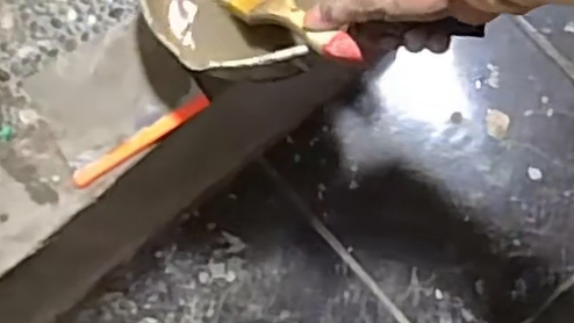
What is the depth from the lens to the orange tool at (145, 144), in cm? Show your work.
Opposite edges: (74, 183), (209, 99)
True size parallel to the image plane ≈ 12.7 cm
Apparent size = √((209 − 74)² + (183 − 99)²) = 159 px
Focal length ≈ 800 px
Depth = focal length × true size ÷ apparent size = 800 × 12.7 ÷ 159 = 63.9 cm
